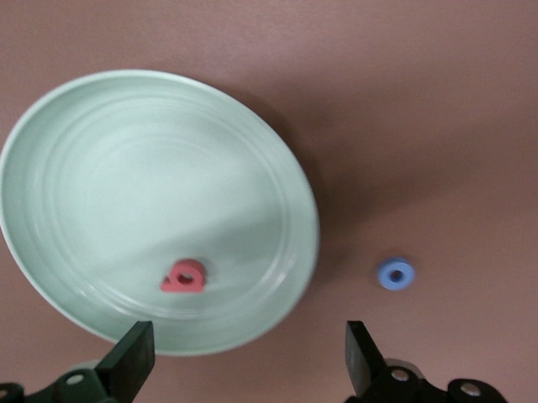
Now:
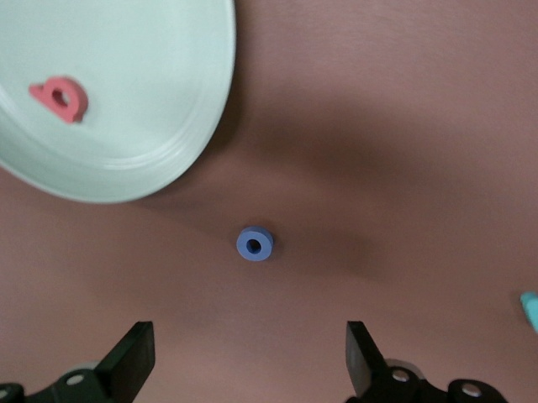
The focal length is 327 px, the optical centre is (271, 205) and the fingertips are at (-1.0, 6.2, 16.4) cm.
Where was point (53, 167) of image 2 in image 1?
[211, 329]
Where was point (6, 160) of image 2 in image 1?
[170, 349]
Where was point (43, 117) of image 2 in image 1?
[180, 300]
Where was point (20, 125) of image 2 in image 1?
[170, 317]
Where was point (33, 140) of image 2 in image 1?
[185, 321]
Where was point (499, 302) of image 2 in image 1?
out of view
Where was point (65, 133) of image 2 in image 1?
[201, 299]
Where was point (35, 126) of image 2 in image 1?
[178, 310]
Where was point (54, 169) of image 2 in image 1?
[212, 330]
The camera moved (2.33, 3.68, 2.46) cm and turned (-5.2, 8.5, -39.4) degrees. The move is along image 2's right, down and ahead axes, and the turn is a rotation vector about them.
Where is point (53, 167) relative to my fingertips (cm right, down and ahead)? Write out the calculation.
Match in image 1: (211, 329)
Lens distortion: small
Corrected for the turn = (211, 329) rotated by (5.2, -8.5, 39.4) degrees = (106, 220)
Parallax in x = 106 - 53 = 53 px
Pixels from centre = 106 - 271 = -165 px
Depth = (focal length × move right - pixels from centre × move ahead) / parallax = (327 × 2.33 - (-165) × 2.46) / 53 = (761.91 - (-405.9)) / 53 = 1167.81 / 53 = 22.0 cm
Right of the camera ≈ -14.8 cm
Down from the camera ≈ -2.6 cm
Offset = (right, down, depth) - fingertips = (-14.8, -2.6, 22.0) - (-1.0, 6.2, 16.4) = (-13.8, -8.8, 5.6) cm
Is that point where the fingertips would close? no
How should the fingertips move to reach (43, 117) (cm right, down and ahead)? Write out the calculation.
Match in image 1: (180, 300)
Lens distortion: small
Corrected for the turn = (180, 300) rotated by (5.2, -8.5, 39.4) degrees = (97, 177)
Parallax in y = 177 - 117 = 60 px
Pixels from centre = 177 - 205 = -28 px
Depth = (focal length × move down - pixels from centre × move ahead) / parallax = (327 × 3.68 - (-28) × 2.46) / 60 = (1203.36 - (-68.88)) / 60 = 1272.24 / 60 = 21.2 cm
Right of the camera ≈ -15.0 cm
Down from the camera ≈ -5.7 cm
Offset = (right, down, depth) - fingertips = (-15.0, -5.7, 21.2) - (-1.0, 6.2, 16.4) = (-14.0, -11.9, 4.8) cm
Is that point where the fingertips would close? no
